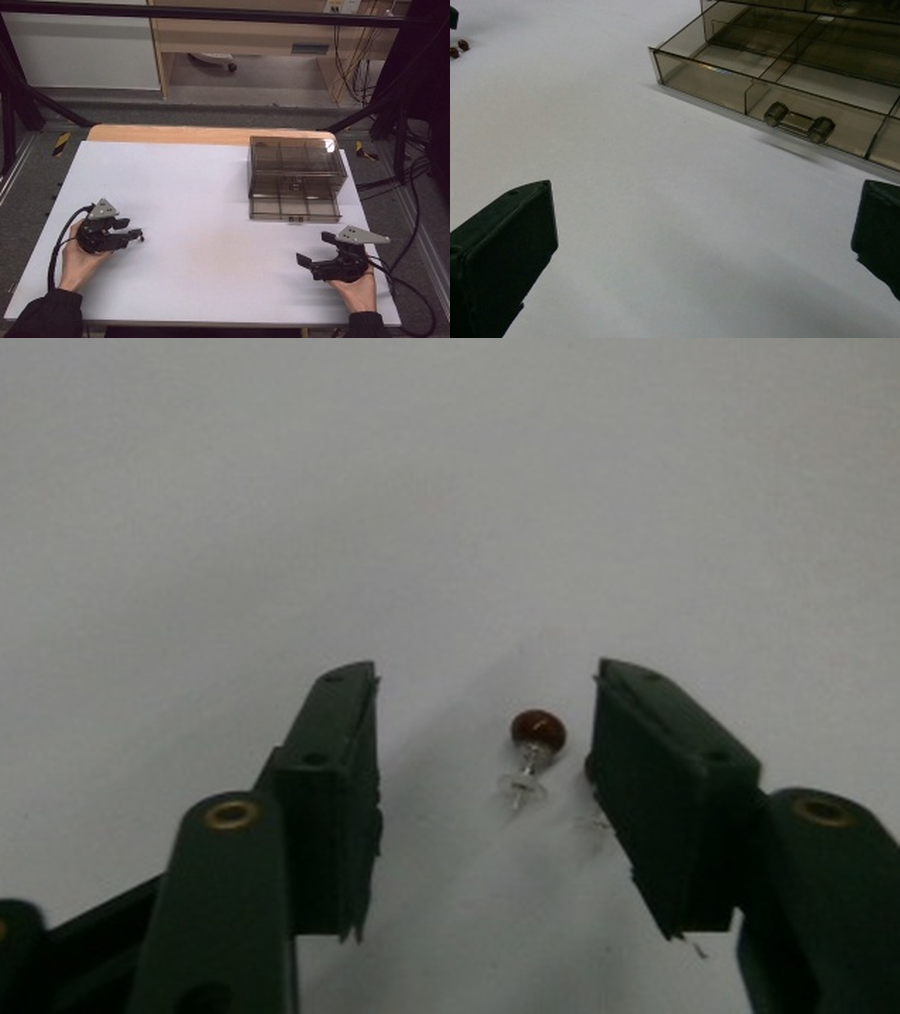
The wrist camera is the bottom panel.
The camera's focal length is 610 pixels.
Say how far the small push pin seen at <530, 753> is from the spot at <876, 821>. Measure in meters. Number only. 0.071
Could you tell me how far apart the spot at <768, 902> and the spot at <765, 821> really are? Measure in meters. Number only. 0.009
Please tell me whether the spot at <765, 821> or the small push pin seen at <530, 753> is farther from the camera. small push pin seen at <530, 753>
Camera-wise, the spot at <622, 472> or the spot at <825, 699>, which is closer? spot at <825, 699>
